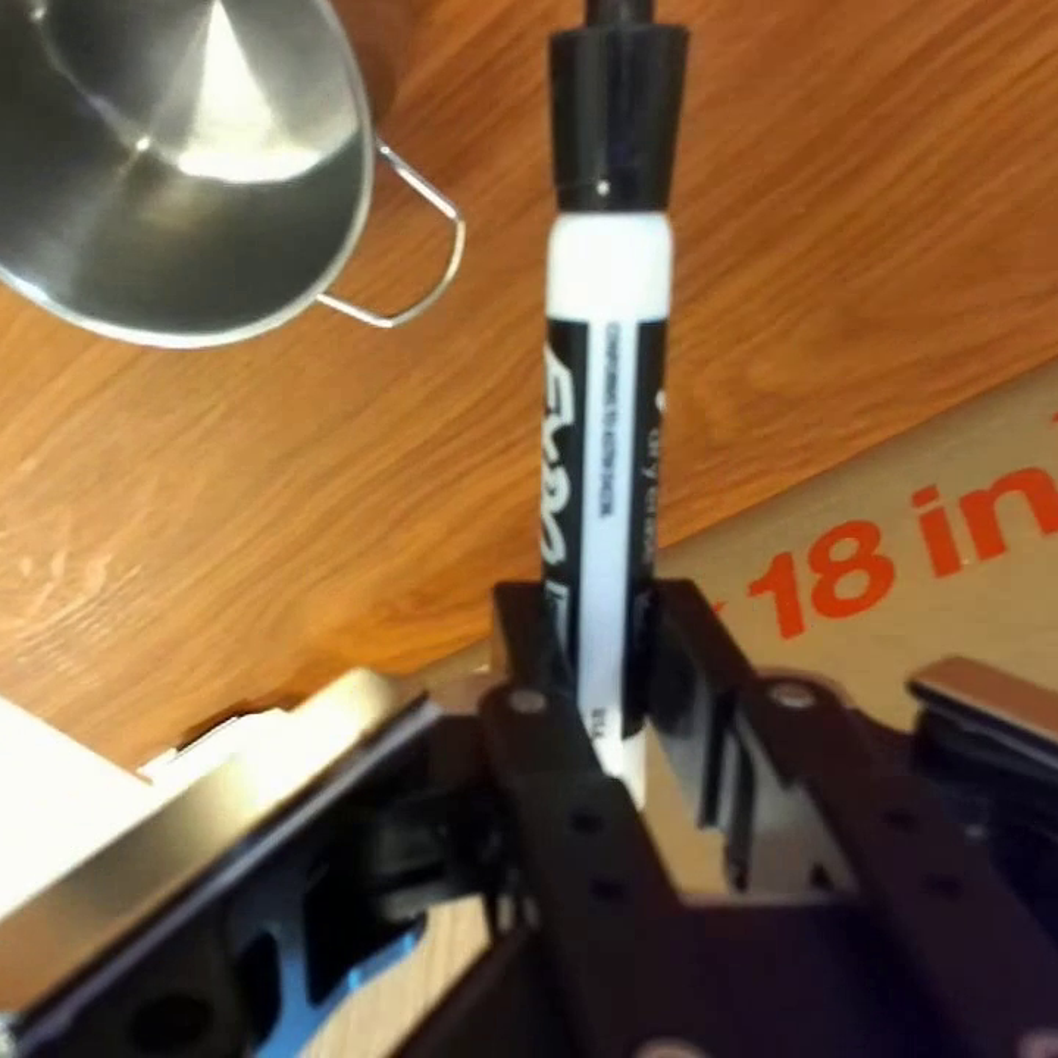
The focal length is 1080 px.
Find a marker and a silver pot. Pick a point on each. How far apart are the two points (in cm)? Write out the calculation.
Marker: pixel (616, 60), depth ≈ 12.8 cm
Silver pot: pixel (132, 141), depth ≈ 26.8 cm
Difference across the image ≈ 10.4 cm
Depth difference = 26.8 - 12.8 = 14.0 cm
Straight-line distance = √(difference across the image² + depth difference²) = √(10.4² + 14.0²) = 17.4 cm
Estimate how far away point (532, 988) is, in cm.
8.3
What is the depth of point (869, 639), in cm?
27.0
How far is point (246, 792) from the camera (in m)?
0.11
